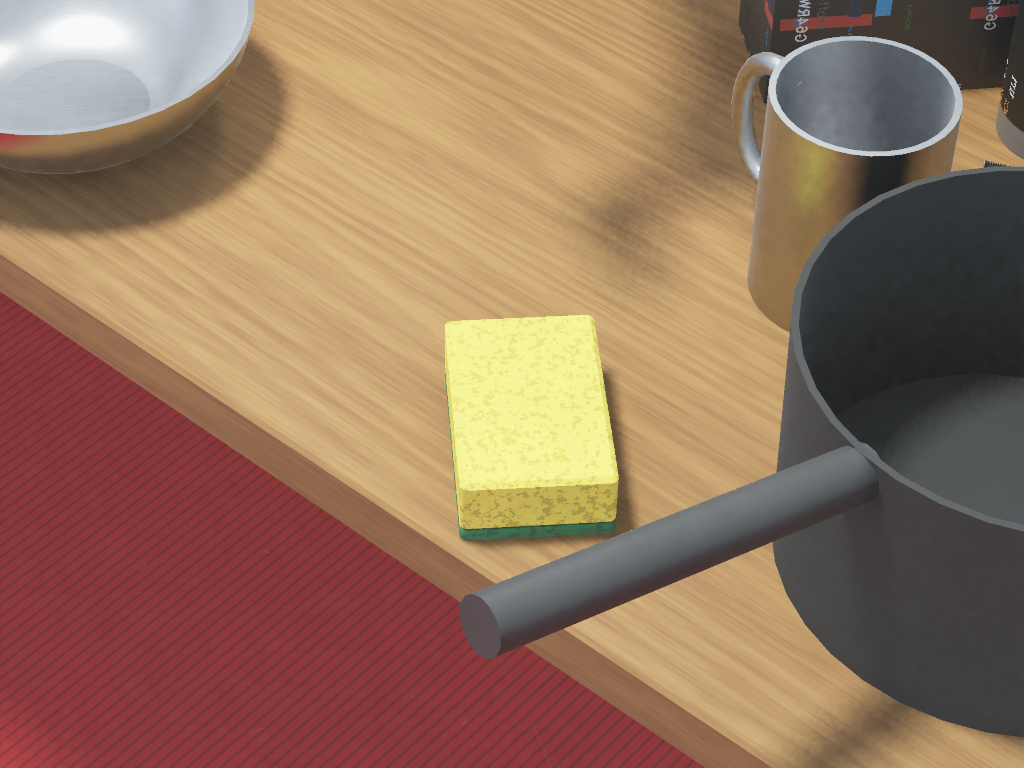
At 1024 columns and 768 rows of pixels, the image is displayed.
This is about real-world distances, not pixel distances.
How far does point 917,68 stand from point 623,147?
0.555 ft

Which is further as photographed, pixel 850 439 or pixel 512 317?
pixel 512 317

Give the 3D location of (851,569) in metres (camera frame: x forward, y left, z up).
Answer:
(0.903, -0.126, -0.069)

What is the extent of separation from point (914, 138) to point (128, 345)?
0.35m

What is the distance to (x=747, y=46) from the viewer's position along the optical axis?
121.4 cm

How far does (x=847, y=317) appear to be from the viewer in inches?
39.01

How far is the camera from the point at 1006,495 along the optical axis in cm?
100.0

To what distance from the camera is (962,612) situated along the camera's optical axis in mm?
876

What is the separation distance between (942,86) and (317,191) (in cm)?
29.3

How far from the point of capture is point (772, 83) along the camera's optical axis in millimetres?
1024

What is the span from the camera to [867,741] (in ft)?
3.00

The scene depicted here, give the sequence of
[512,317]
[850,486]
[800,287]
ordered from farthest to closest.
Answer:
[512,317] > [800,287] > [850,486]

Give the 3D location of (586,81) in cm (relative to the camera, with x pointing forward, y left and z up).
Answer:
(119.7, -3.6, 14.8)

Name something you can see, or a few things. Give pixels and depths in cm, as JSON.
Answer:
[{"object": "sponge", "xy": [529, 428], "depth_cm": 98.3}]

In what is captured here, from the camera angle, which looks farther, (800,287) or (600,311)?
(600,311)

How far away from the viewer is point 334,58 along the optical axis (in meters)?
1.21

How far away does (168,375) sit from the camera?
105.9 cm

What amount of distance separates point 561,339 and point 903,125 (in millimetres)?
184
